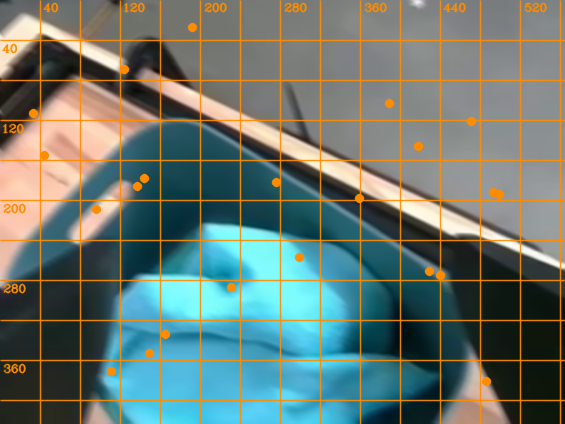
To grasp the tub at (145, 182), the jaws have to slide left.
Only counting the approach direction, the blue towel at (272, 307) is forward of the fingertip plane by 6.4 inches.
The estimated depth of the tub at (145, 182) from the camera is 16.6 inches.
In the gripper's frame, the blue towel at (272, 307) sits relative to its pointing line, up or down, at 4.9 inches down.
